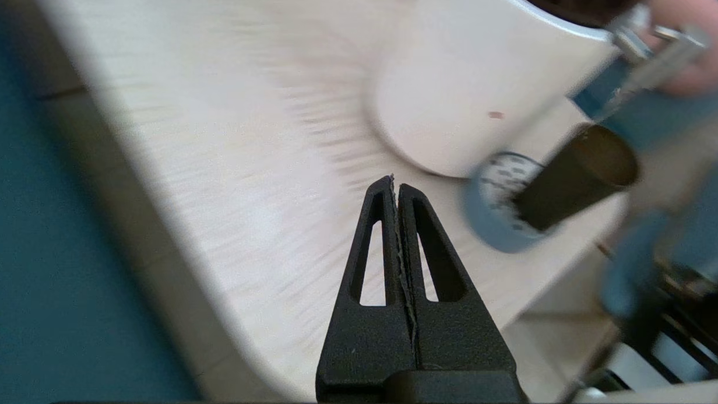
Point to the steel dispenser tap, then give the depth in cm. Answer "null" if you can't see it. -> (654,56), 32 centimetres
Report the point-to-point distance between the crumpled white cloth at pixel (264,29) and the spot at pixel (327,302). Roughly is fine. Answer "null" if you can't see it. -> null
Locate a black-brown cup and estimate the distance from the camera (cm). Answer "null" if you can't see it. -> (573,178), 38 centimetres
